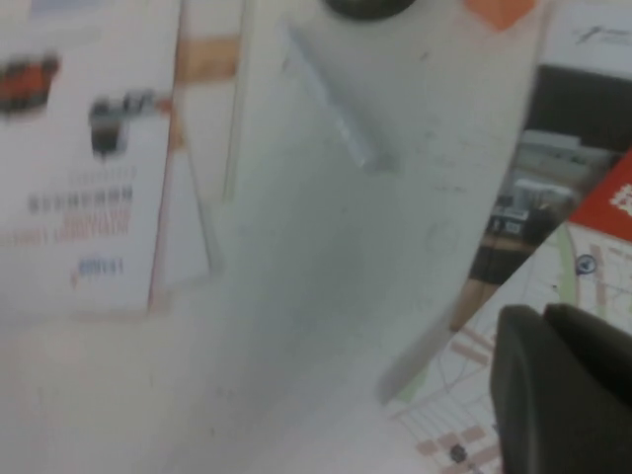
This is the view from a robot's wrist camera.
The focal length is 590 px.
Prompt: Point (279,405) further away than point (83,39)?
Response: No.

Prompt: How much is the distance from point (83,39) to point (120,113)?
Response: Estimated: 9.4 cm.

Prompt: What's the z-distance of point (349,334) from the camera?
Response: Point (349,334) sits about 37.3 cm away.

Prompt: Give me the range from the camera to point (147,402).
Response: That's 38.6 cm.

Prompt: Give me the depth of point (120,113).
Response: Looks like 47.6 cm.

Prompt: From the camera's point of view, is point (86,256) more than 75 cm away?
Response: No.

